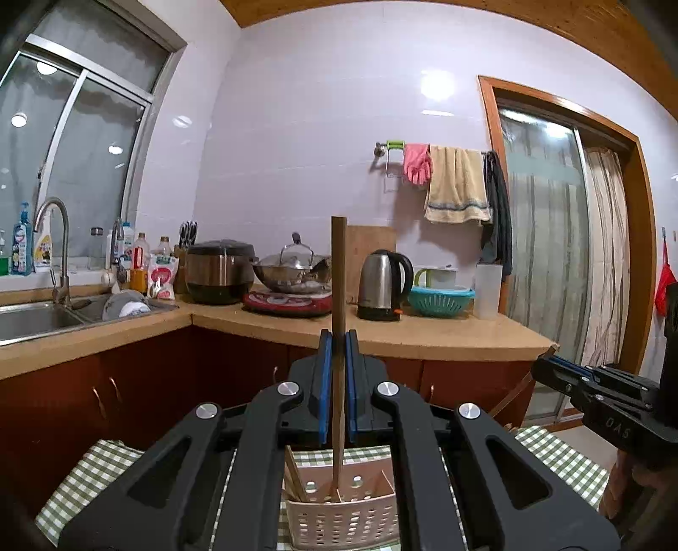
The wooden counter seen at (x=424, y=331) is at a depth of 731 mm.
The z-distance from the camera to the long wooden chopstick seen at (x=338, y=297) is 110 mm.
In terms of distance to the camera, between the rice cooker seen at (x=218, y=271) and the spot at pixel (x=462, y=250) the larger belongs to the spot at pixel (x=462, y=250).
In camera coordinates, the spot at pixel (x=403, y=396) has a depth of 72 mm.
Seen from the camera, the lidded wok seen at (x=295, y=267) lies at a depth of 846 mm.
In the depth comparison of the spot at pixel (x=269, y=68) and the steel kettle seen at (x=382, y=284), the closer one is the steel kettle seen at (x=382, y=284).
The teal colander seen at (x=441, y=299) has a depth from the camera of 859 mm.
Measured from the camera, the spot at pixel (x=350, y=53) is 1163 mm away.
